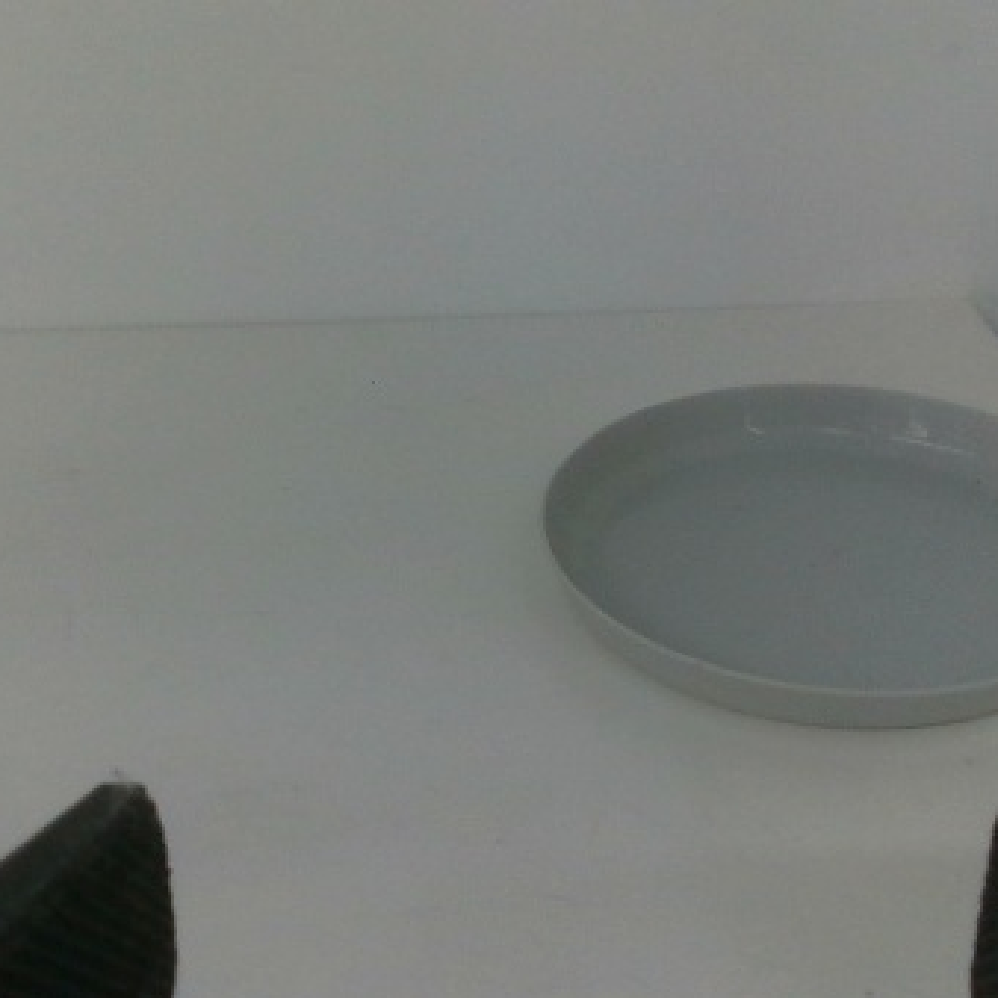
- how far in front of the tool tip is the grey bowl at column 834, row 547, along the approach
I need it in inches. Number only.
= 12.3
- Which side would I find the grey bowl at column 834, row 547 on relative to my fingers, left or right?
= right
